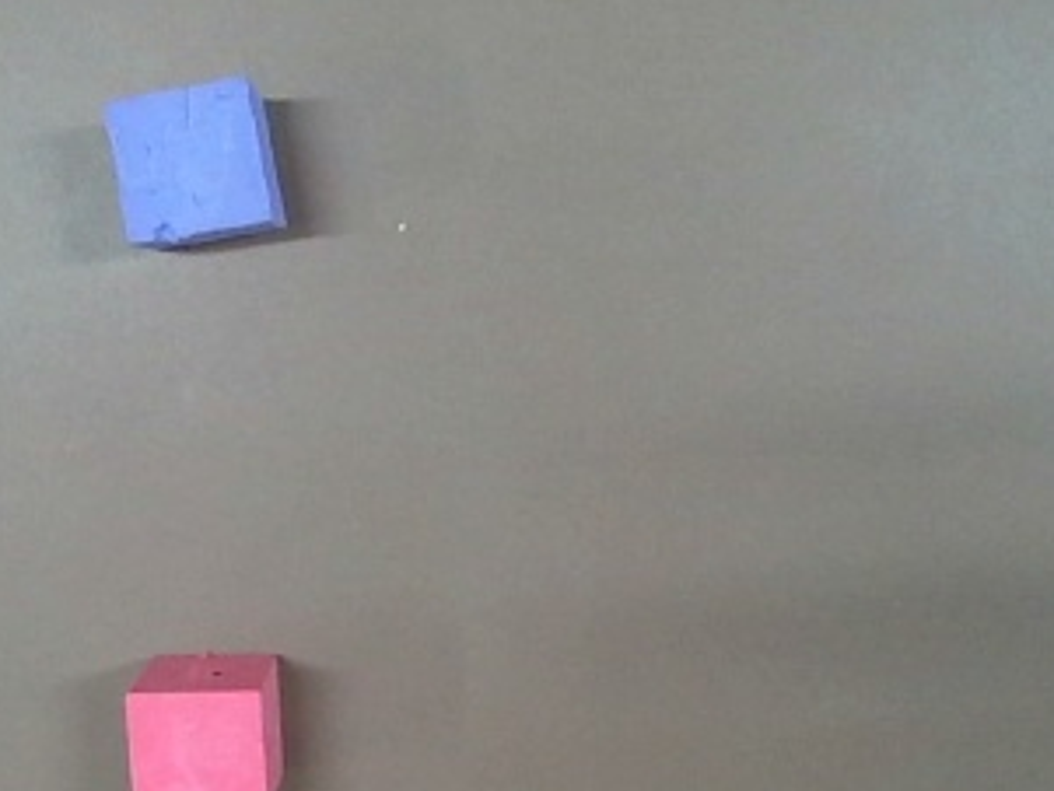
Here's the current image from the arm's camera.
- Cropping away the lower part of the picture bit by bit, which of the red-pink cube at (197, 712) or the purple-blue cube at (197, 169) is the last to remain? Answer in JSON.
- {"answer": "the purple-blue cube"}
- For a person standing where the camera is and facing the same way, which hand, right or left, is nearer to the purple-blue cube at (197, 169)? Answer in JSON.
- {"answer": "left"}
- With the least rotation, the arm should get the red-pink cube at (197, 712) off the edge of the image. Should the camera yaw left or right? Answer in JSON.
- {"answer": "right"}
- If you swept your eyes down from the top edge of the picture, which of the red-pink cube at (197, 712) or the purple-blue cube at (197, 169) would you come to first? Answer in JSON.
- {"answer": "the purple-blue cube"}
